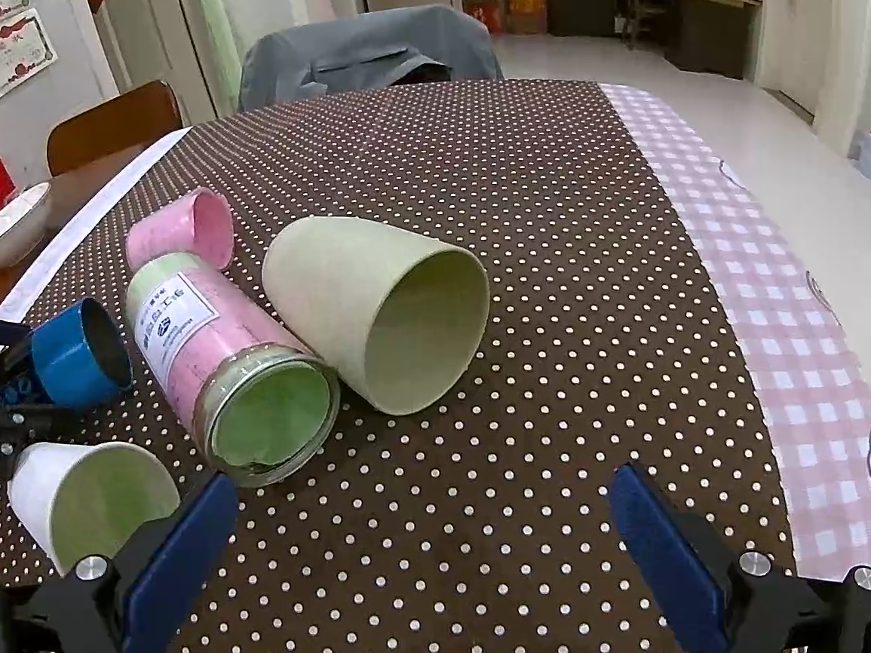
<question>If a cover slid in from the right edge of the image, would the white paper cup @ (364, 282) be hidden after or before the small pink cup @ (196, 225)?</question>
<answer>before</answer>
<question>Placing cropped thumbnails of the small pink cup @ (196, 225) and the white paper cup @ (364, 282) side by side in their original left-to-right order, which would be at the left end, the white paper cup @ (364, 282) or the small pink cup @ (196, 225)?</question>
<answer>the small pink cup</answer>
